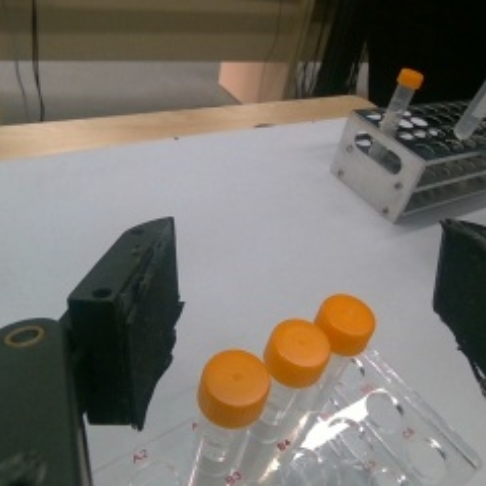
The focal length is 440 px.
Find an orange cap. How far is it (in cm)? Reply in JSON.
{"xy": [235, 377], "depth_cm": 13.1}
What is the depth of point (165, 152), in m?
0.45
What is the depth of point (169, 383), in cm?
25.9
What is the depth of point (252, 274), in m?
0.34
